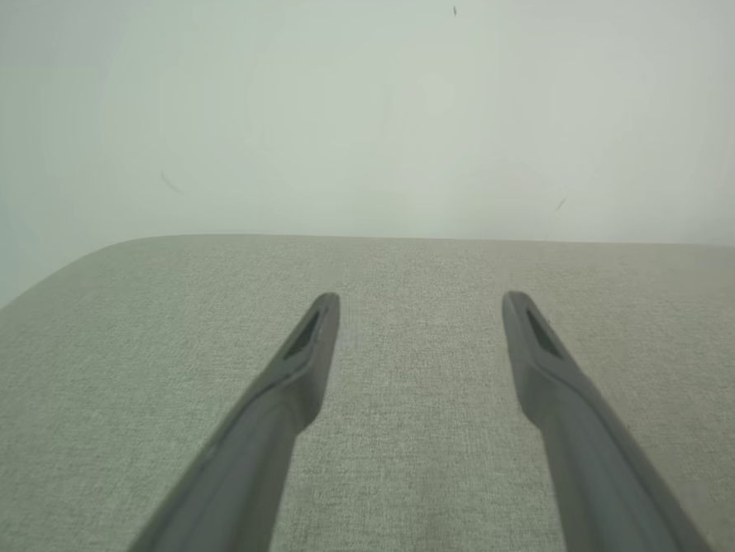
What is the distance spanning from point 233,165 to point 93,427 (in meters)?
0.456

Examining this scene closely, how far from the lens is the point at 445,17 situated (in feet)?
1.692

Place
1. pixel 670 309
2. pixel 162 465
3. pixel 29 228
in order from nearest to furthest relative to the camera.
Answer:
pixel 162 465, pixel 670 309, pixel 29 228

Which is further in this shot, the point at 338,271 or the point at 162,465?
the point at 338,271

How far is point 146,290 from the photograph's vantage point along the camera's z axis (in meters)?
0.371

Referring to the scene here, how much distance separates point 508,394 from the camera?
0.234m

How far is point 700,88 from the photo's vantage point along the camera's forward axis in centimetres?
51.2

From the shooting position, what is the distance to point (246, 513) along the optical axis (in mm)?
62

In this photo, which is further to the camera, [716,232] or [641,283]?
[716,232]

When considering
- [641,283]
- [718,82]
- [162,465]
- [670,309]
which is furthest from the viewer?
[718,82]

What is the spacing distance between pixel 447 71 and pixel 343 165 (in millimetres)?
195

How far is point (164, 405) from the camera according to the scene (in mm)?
246

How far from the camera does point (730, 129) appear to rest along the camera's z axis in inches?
20.84

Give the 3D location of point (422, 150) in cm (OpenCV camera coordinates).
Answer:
(8.3, -18.5, 58.7)

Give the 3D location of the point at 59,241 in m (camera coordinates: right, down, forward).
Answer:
(-0.492, -0.055, 0.686)

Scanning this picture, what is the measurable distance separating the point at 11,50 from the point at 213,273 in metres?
0.482

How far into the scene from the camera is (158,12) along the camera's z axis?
542 mm

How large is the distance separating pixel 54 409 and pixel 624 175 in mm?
711

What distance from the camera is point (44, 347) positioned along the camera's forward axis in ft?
1.015

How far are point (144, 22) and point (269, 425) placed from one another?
651mm

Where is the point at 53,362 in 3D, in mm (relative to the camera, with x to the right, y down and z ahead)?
(-215, 59, 290)

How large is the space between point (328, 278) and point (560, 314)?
0.202 metres

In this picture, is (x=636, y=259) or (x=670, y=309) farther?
(x=636, y=259)
